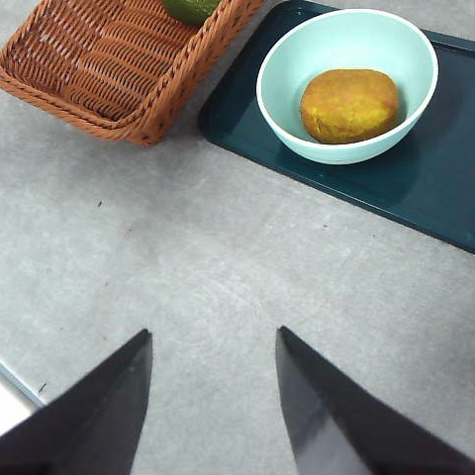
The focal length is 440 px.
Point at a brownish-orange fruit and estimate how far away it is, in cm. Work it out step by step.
Pixel: (348, 104)
Edge pixels: (300, 106), (398, 106)
Size in pixels = 398 - 300 = 98 px
Physical size ~ 6.7 cm
Depth = focal length * physical size / size in pixels = 440 * 6.7 / 98 = 30.1 cm
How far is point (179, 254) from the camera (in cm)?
35.8
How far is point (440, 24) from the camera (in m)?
0.38
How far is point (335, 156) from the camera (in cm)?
30.5
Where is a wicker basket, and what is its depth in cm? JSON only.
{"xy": [115, 69], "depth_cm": 45.0}
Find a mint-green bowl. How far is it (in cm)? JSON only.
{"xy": [284, 108], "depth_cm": 34.7}
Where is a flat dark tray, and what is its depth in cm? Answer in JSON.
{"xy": [460, 187], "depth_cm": 31.5}
